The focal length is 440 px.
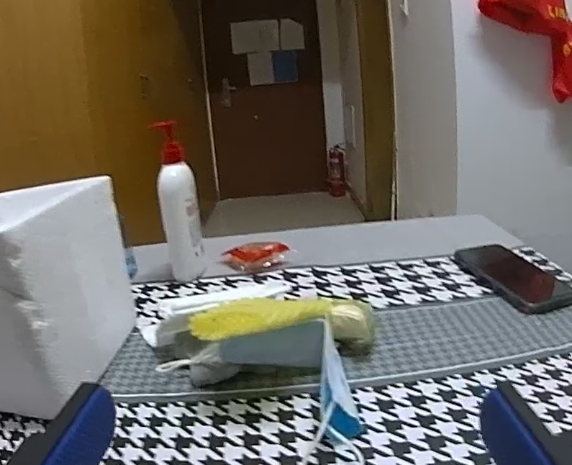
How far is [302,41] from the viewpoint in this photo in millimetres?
3734

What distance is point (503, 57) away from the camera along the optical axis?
1302 mm

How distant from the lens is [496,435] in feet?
0.307

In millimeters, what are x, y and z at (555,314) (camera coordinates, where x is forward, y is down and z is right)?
(385, 80, 274)

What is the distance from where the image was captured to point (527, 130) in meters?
1.377

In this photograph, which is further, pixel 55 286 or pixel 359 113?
pixel 359 113

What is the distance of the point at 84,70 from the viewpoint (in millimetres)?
1408

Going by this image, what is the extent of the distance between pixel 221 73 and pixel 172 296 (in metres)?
3.667

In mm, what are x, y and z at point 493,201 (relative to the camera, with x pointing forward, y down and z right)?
(1457, -120, 740)

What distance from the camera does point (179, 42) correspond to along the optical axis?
2.859 metres

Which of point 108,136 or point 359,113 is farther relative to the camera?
point 359,113

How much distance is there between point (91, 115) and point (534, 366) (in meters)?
1.571

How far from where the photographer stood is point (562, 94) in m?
1.271

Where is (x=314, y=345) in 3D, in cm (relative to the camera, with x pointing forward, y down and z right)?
(32.8, 8.6, 2.2)

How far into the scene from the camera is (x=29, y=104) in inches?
56.48

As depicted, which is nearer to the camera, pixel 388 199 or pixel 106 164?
pixel 106 164

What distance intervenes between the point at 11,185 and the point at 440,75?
170.4 centimetres

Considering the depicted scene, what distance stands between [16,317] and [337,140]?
391.1 cm

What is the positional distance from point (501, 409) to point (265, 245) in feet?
1.620

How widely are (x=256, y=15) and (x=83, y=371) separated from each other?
3.929 m

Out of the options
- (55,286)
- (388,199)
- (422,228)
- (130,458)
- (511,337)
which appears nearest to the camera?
(130,458)

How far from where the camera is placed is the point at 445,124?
58.63 inches

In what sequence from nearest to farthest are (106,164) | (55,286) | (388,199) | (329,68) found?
(55,286), (106,164), (388,199), (329,68)
